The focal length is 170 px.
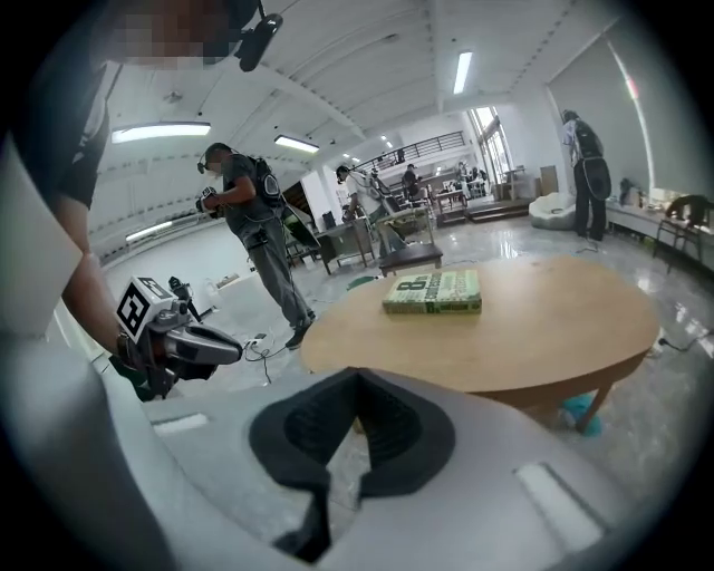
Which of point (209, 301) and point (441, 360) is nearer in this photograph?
point (441, 360)

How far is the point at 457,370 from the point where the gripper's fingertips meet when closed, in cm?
23.7

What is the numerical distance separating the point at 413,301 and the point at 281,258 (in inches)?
40.83

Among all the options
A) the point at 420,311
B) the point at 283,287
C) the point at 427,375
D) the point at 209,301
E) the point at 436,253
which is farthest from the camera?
the point at 209,301

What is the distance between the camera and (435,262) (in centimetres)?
93.7

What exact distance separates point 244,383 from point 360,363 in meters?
1.260

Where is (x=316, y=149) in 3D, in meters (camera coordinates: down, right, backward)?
(-2.924, -0.895, -3.041)

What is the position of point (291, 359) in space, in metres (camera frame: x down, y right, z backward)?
(0.568, -0.495, -1.162)

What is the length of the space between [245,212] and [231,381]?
1323mm

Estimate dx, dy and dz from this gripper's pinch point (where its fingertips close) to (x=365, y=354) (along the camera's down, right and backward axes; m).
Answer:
(0.101, 0.024, -0.250)

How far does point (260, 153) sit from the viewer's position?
2753mm

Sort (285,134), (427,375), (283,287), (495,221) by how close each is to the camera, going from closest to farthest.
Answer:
(427,375)
(283,287)
(285,134)
(495,221)

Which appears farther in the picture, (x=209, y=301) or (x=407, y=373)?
(x=209, y=301)

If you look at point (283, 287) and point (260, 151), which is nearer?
point (283, 287)

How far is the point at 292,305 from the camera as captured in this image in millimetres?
1237

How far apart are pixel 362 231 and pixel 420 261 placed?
1869 millimetres

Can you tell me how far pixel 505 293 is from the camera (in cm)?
35.0

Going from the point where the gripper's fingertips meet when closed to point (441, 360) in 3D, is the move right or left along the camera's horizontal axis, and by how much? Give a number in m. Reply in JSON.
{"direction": "right", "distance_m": 0.158}

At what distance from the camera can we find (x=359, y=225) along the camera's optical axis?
260.7cm

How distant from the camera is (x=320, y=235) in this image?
272.6cm

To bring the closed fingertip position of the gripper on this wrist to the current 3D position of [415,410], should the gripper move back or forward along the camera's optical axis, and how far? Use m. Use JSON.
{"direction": "back", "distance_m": 0.049}

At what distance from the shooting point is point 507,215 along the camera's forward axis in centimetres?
273.2

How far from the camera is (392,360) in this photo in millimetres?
313

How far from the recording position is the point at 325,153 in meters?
3.751

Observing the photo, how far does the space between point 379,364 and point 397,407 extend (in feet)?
0.881

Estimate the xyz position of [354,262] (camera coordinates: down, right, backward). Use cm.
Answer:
(-41.7, -6.3, -321.3)

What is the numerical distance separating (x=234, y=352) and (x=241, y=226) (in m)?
1.125
